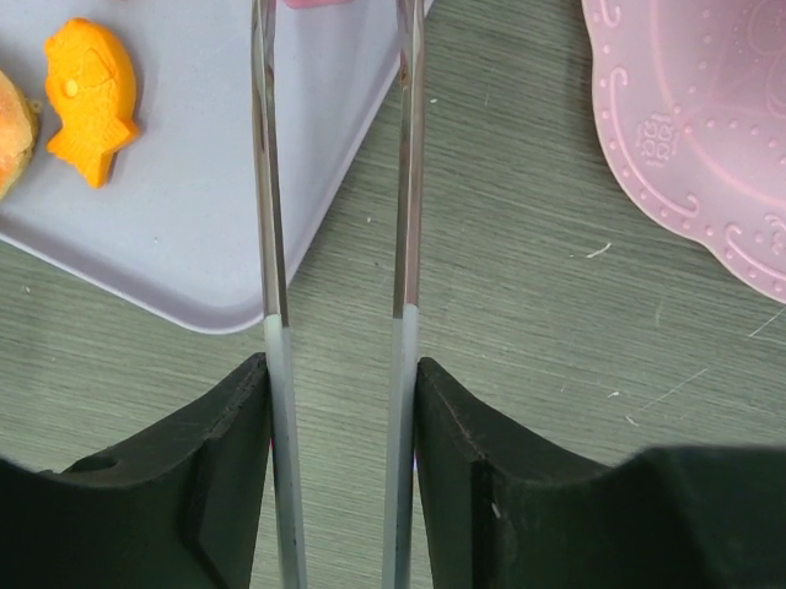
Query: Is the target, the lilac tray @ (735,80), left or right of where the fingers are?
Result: Right.
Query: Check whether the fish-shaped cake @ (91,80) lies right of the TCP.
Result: No.
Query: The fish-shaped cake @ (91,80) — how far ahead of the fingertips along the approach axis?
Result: 4.6 in.
